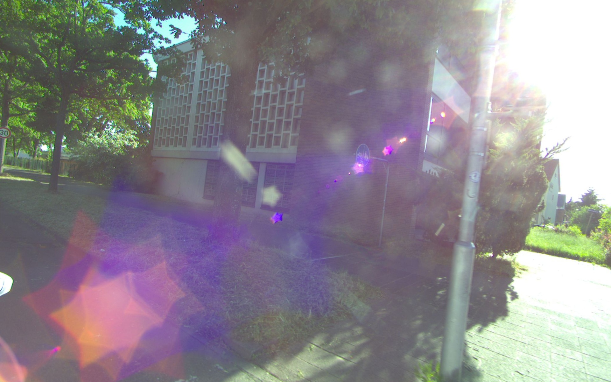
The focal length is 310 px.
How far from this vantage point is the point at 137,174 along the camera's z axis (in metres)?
21.9

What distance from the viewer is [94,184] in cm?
2558

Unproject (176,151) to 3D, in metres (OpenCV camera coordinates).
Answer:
(-8.84, -3.13, 21.26)

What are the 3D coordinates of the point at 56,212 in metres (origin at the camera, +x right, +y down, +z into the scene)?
(-7.06, 0.35, 8.84)

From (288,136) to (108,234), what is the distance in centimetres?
1019

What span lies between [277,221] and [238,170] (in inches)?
288

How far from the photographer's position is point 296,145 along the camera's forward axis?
48.5ft

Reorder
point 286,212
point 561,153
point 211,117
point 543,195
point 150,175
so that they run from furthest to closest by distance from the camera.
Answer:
point 150,175
point 211,117
point 286,212
point 543,195
point 561,153

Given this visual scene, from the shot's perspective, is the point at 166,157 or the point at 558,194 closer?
the point at 166,157

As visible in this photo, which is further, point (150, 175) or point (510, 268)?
point (150, 175)

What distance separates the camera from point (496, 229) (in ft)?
28.3

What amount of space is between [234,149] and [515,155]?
664cm

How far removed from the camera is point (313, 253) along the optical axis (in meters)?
7.64

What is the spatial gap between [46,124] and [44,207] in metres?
32.6

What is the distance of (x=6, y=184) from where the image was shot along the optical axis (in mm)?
15804

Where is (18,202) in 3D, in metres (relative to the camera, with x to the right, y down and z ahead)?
(-9.36, 0.09, 10.20)

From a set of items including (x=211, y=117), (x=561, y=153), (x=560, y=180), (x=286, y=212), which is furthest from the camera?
(x=560, y=180)

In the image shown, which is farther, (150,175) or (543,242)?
(150,175)

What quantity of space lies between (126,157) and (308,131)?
14.9 m

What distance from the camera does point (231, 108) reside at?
5729mm

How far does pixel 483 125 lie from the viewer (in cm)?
255

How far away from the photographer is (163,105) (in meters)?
23.2

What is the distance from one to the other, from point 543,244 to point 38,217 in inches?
737
